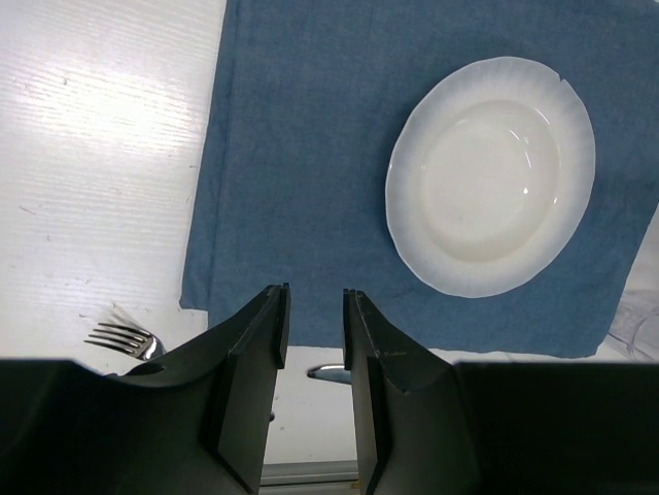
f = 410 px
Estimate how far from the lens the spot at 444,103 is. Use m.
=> approximately 0.320 metres
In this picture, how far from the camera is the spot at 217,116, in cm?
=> approximately 31.2 centimetres
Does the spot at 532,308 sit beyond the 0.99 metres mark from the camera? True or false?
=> false
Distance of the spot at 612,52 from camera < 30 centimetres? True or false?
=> false
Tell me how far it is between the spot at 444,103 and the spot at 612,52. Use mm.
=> approximately 201 millimetres
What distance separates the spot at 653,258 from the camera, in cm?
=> approximately 48.1 centimetres
